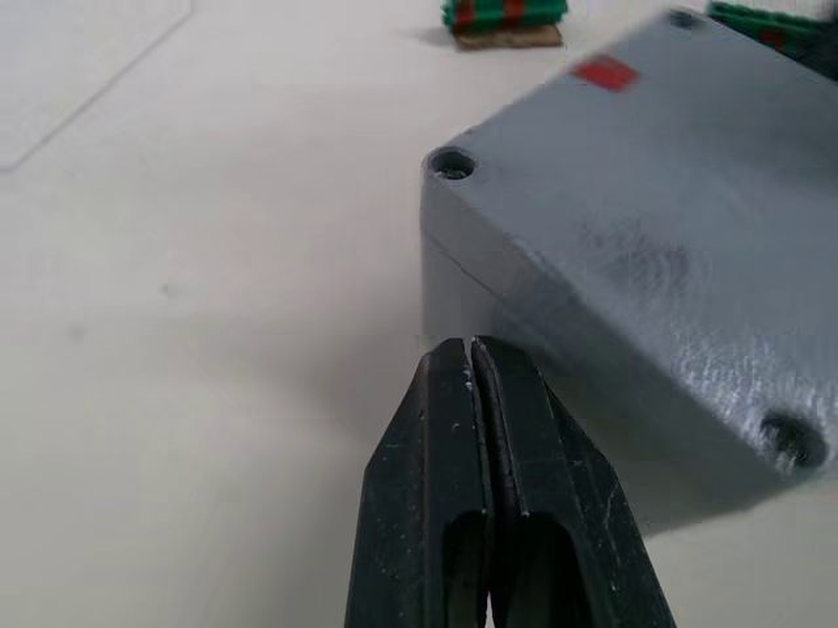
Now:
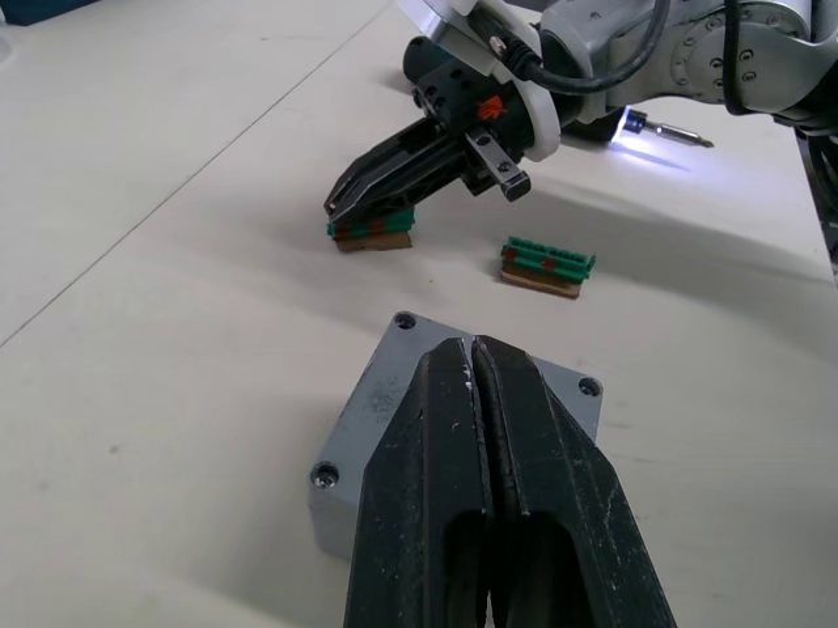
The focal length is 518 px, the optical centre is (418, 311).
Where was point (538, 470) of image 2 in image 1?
on the gripper
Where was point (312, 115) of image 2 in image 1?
out of view
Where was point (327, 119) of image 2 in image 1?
out of view
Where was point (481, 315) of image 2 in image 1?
hidden
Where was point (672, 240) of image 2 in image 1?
out of view
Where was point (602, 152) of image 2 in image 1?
out of view
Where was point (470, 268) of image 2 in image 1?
hidden
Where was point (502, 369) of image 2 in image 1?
on the gripper
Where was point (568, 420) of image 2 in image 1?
on the gripper
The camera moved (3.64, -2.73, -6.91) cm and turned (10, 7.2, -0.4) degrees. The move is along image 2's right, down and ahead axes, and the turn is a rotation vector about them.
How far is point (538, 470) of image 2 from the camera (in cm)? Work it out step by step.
In image 1: it moves with the camera, so can't triangulate
Depth by eye ≈ 6.0 cm
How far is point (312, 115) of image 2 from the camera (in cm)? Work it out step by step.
In image 1: out of view, so can't triangulate
Depth by eye ≈ 35.1 cm
